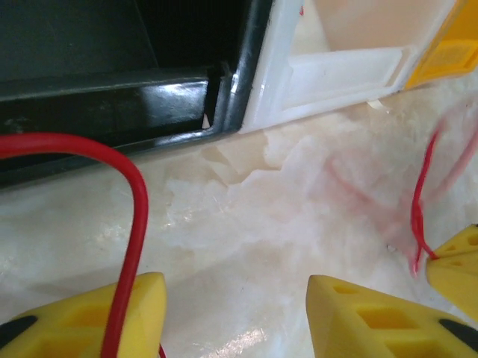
1. please estimate depth for the white plastic bin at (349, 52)
Roughly 12.8 centimeters
2. please estimate depth for the black tray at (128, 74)
Roughly 7.8 centimeters
3. How far left or right should I steer the arm to line up with the white plastic bin?
Right 4.9 centimeters
